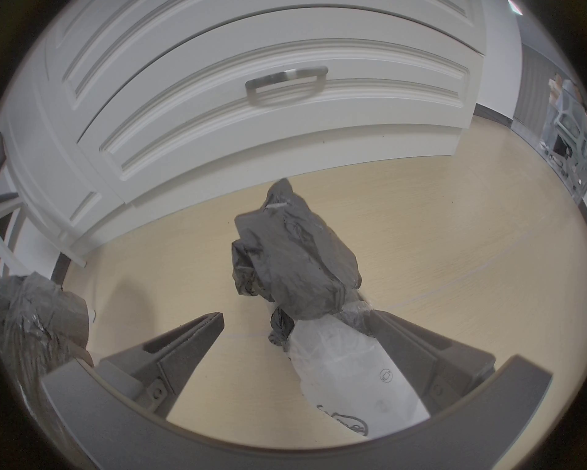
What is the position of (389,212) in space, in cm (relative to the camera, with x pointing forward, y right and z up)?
(21.2, 14.1, 3.3)

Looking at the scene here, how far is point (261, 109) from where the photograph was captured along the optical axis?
18.8cm

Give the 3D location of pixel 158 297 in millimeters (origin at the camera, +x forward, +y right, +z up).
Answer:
(202, -222, -103)

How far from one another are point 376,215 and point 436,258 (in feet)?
0.332

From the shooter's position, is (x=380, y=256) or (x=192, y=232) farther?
(x=192, y=232)

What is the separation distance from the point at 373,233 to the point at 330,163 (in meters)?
0.162

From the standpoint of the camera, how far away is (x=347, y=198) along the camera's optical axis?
24.4 centimetres

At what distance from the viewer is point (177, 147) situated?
202mm

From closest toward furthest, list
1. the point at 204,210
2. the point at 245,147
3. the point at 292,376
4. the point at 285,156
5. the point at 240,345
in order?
the point at 292,376, the point at 240,345, the point at 245,147, the point at 285,156, the point at 204,210

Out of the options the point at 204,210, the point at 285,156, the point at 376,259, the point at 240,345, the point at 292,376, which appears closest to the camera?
the point at 292,376

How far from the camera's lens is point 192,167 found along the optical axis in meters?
0.237

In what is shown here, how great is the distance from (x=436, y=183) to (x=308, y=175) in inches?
9.72

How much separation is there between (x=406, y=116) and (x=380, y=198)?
16.3cm

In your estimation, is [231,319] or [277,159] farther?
[277,159]

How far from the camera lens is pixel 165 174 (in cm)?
23.3

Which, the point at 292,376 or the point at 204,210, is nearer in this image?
the point at 292,376

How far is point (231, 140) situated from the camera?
0.709 feet

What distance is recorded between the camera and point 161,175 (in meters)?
0.233

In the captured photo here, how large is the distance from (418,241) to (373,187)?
0.117 m

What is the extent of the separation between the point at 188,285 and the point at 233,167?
209mm

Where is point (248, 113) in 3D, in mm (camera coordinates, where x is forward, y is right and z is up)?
(190, -64, 173)

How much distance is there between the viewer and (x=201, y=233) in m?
0.261

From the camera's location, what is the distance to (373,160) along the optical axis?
28.3cm
